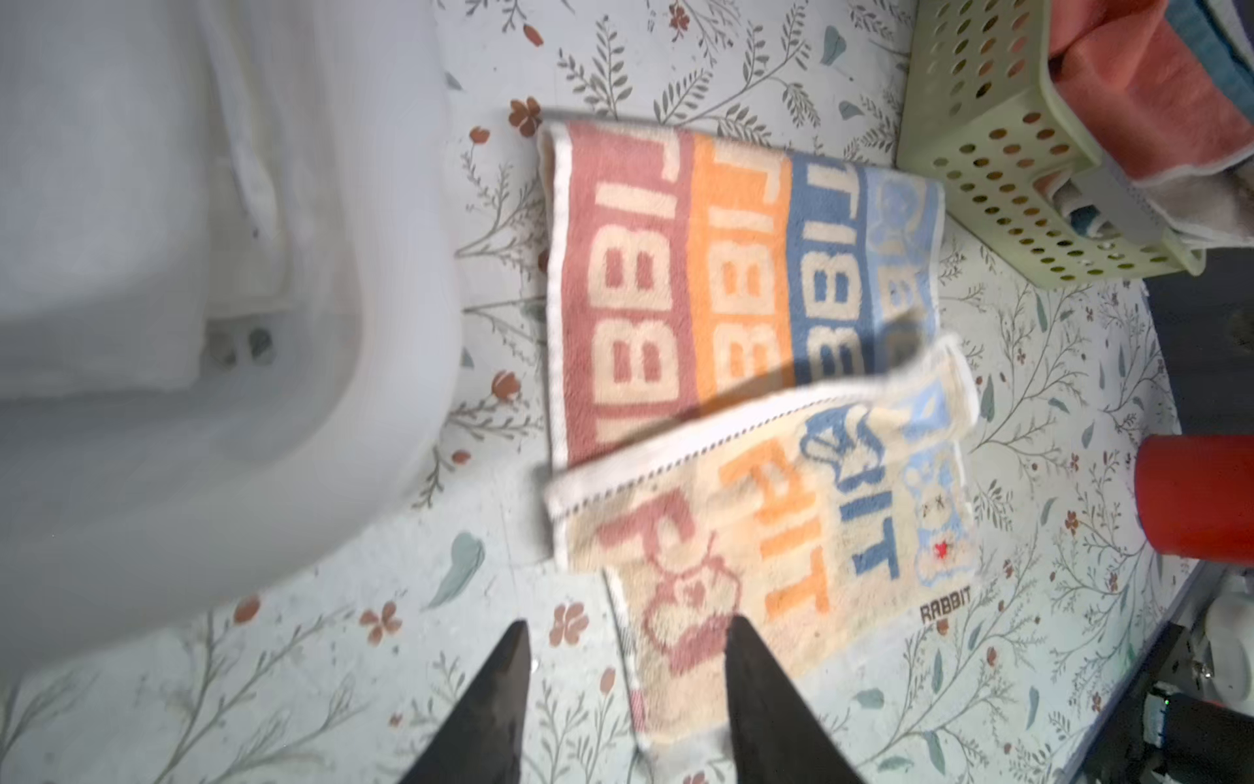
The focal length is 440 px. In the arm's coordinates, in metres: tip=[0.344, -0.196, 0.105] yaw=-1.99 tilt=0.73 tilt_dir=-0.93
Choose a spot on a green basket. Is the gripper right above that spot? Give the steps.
Green basket: pixel (990, 129)
Spot straight below the gripper: (533, 563)
Error right in the picture ≈ 0.239 m
Error up in the picture ≈ 0.211 m
Picture right, in the arm's axes = (cos(yaw), sin(yaw)) = (cos(-1.99), sin(-1.99)) = (-0.407, -0.913)
Picture up, in the arm's axes = (-sin(yaw), cos(yaw)) = (0.913, -0.407)
Move = error right × picture right + error up × picture up = 0.239 × (-0.407, -0.913) + 0.211 × (0.913, -0.407) = (0.095, -0.304) m
Goal = tip + move = (0.344, -0.196) + (0.095, -0.304) = (0.439, -0.500) m
Distance to move = √(0.095² + (-0.304)²) = 0.318 m
Lined up (within 0.02 m)? 0.318 ≥ 0.02, so no
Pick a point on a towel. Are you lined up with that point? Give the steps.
Towel: pixel (742, 270)
Spot straight below the gripper: (533, 563)
Error right in the picture ≈ 0.102 m
Error up in the picture ≈ 0.128 m
Picture right, in the arm's axes = (cos(yaw), sin(yaw)) = (cos(-1.99), sin(-1.99)) = (-0.407, -0.913)
Picture up, in the arm's axes = (-sin(yaw), cos(yaw)) = (0.913, -0.407)
Move = error right × picture right + error up × picture up = 0.102 × (-0.407, -0.913) + 0.128 × (0.913, -0.407) = (0.075, -0.145) m
Goal = tip + move = (0.344, -0.196) + (0.075, -0.145) = (0.419, -0.341) m
Distance to move = √(0.075² + (-0.145)²) = 0.163 m
Lined up (within 0.02 m)? 0.163 ≥ 0.02, so no
